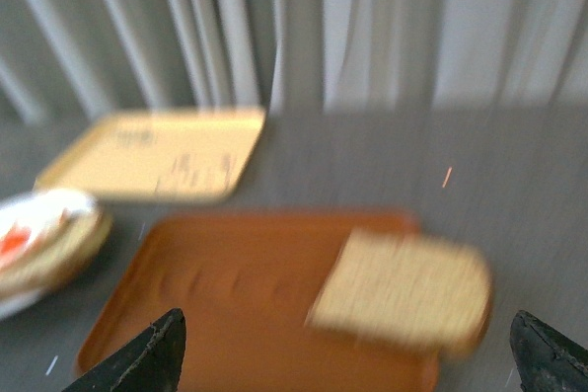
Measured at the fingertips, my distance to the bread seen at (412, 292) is 23.6 centimetres.
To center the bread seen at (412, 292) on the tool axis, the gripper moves 7.1 centimetres to the right and 13.5 centimetres down.
